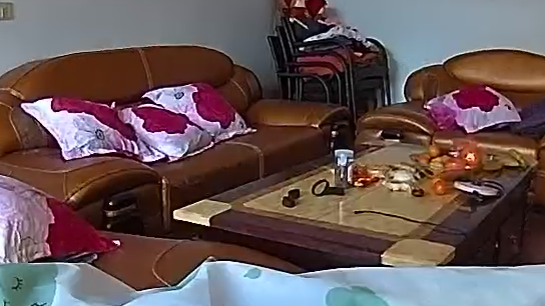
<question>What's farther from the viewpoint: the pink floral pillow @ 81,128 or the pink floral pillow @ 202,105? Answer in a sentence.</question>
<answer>That's the pink floral pillow @ 202,105.</answer>
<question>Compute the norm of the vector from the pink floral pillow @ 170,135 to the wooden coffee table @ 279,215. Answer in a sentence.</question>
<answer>I'd say 117.0 centimetres.</answer>
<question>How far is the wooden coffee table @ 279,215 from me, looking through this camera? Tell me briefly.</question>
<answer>168.3 centimetres or so.</answer>
